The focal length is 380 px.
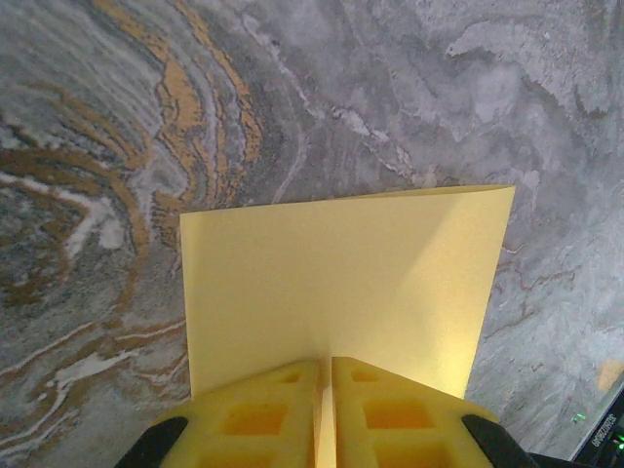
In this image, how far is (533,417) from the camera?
21.2cm

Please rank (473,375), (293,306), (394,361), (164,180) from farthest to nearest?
(473,375), (394,361), (293,306), (164,180)

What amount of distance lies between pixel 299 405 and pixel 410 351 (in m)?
0.058

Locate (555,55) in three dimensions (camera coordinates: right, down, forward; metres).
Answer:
(0.080, -0.060, 0.126)

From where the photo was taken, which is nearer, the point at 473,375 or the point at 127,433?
the point at 127,433

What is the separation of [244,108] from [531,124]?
0.349 feet

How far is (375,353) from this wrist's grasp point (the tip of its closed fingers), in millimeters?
19

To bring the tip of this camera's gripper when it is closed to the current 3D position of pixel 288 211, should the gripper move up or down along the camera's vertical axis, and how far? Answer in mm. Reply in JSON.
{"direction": "up", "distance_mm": 40}

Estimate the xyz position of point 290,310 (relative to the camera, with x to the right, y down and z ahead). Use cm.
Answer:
(-0.6, 1.6, 8.2)

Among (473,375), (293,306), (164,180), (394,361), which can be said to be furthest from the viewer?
(473,375)

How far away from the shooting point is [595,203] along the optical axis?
7.34 inches

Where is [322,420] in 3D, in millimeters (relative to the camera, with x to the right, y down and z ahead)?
(1, 49, 100)

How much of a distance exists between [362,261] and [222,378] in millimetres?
40

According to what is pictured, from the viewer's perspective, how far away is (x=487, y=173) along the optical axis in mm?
118

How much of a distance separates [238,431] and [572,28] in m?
0.158

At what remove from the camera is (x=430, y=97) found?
3.68 inches

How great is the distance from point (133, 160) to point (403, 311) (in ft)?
0.261

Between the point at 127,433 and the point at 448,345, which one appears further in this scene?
the point at 448,345

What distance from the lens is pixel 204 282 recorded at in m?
0.069

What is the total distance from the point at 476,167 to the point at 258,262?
0.075m

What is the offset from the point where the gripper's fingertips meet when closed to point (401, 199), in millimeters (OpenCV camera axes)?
(19, -44, 1)

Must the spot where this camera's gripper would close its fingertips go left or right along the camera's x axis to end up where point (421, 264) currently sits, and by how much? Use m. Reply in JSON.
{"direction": "right", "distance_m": 0.028}

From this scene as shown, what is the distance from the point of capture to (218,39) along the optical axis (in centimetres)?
6.0

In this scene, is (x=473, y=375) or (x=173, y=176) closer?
(x=173, y=176)

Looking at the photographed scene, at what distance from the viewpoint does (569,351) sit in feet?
0.732

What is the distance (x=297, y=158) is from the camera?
74 mm

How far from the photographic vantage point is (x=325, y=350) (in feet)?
0.304
